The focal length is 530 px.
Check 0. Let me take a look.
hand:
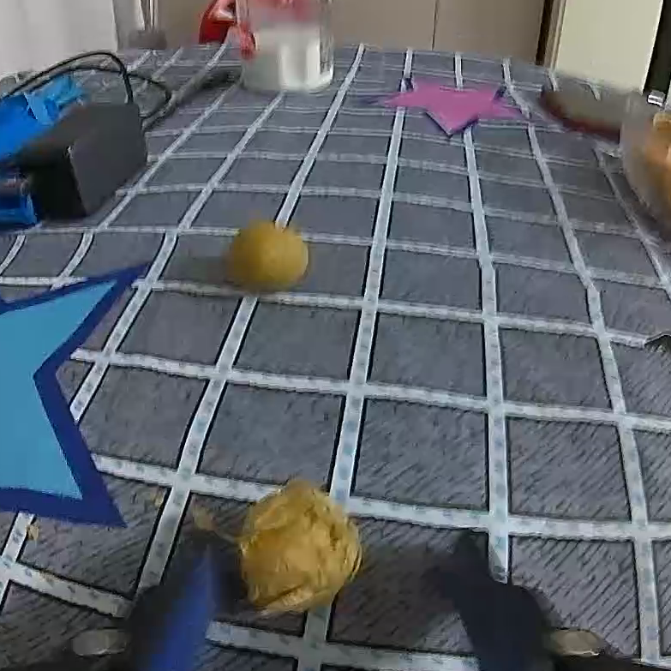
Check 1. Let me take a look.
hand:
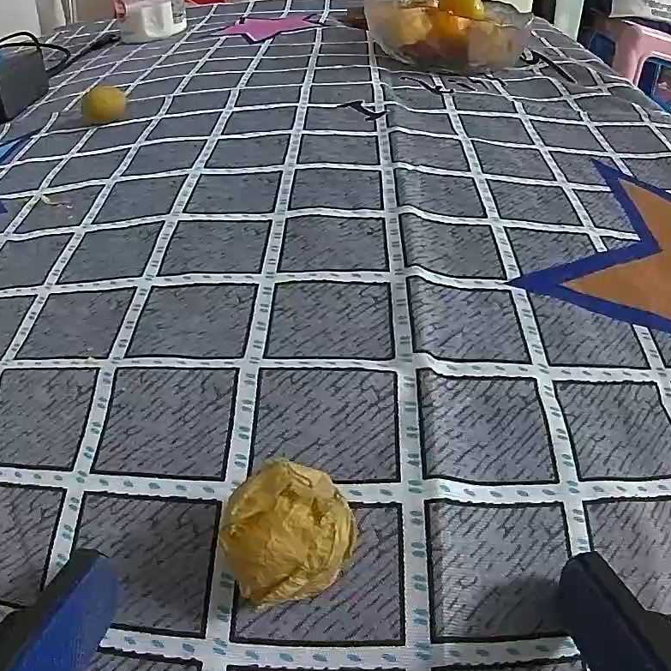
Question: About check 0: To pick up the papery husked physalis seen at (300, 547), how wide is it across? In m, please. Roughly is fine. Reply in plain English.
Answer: From the image, the width of the papery husked physalis seen at (300, 547) is estimated at 0.03 metres.

